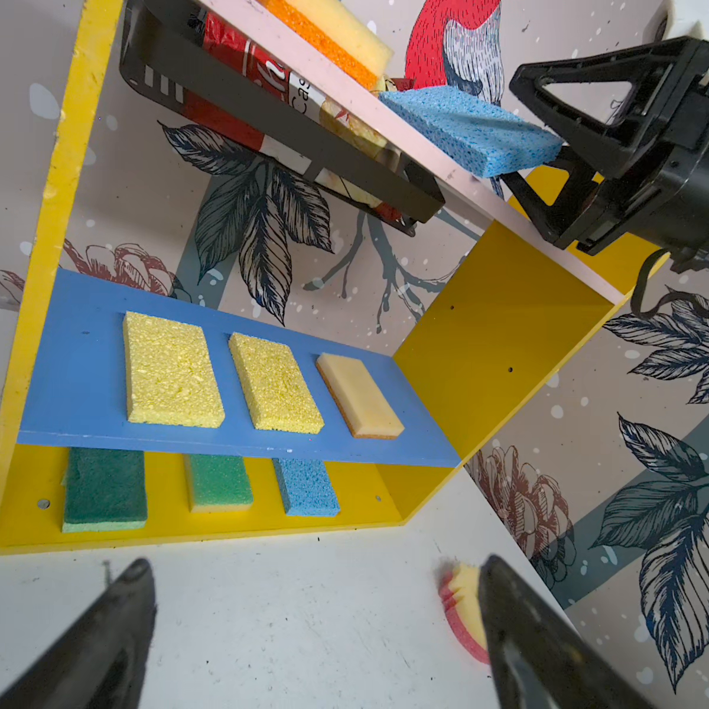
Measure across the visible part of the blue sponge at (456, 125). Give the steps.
Actual size ≈ 12.4 cm
Edge pixels: (387, 91), (537, 165)
Size in pixels = sqrt((537 - 387)^2 + (165 - 91)^2) = 167 px
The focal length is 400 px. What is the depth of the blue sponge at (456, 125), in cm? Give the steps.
Depth = focal length * actual size / size in pixels = 400 * 12.4 / 167 = 29.7 cm
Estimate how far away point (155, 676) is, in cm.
32.2
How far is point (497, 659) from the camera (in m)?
0.086
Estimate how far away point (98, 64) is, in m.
0.164
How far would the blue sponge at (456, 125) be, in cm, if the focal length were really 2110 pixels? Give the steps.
Depth = focal length * actual size / size in pixels = 2110 * 12.4 / 167 = 156.7 cm
